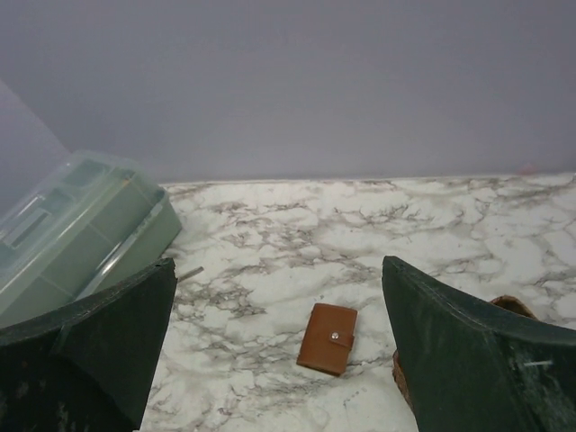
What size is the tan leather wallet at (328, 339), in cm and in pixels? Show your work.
Physical span: about 10.6 cm
Edges: (319, 370), (338, 306)
Apparent span = sqrt((338 - 319)^2 + (370 - 306)^2) = 67 px
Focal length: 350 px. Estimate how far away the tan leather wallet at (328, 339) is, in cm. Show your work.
Distance = focal length * physical span / apparent span = 350 * 10.6 / 67 = 55.4 cm
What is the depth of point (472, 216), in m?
0.66
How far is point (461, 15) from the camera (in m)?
0.50
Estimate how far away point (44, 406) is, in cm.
7.1
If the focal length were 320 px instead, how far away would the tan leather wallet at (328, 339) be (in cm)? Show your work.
Distance = focal length * physical span / apparent span = 320 * 10.6 / 67 = 50.6 cm
